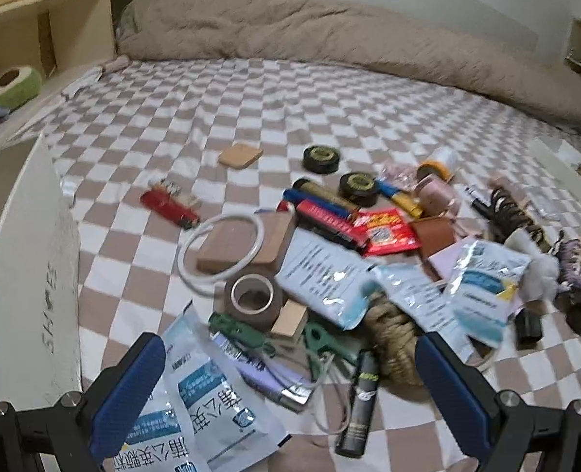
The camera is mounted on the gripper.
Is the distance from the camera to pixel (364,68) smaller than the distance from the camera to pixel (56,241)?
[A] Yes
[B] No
[B] No
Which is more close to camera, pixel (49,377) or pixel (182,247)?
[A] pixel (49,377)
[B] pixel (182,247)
[A] pixel (49,377)
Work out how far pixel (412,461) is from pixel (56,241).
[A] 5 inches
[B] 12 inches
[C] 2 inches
[B] 12 inches
